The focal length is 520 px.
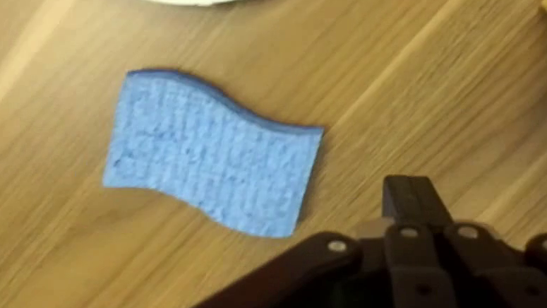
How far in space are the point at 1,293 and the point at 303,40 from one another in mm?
246

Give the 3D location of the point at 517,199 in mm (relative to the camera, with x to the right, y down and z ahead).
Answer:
(148, 28, 305)

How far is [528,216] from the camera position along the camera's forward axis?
12.09 inches

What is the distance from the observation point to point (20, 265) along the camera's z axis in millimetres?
337

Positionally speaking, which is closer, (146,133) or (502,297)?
(502,297)

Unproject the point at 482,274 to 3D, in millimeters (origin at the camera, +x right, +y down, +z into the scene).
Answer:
(43, 25, 103)

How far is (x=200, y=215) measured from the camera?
0.320 m

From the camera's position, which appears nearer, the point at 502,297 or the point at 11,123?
the point at 502,297

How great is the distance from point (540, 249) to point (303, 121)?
193 mm

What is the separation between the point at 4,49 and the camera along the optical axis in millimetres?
299

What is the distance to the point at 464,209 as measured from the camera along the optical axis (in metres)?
0.309

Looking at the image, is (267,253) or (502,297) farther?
(267,253)

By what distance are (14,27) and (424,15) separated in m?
0.225

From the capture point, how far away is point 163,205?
32.0 centimetres

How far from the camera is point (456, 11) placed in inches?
10.84

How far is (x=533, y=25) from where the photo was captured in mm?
274

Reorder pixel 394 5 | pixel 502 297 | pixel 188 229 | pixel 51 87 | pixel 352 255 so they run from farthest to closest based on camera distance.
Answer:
pixel 188 229
pixel 51 87
pixel 394 5
pixel 352 255
pixel 502 297

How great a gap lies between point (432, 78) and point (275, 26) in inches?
3.66

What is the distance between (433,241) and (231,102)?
0.613 feet

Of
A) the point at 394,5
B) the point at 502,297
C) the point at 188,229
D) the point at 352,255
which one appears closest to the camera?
the point at 502,297

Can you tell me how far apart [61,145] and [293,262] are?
23.7cm

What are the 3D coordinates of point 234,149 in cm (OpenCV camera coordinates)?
(-2.1, -0.3, 28.9)

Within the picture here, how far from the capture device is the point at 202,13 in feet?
0.937
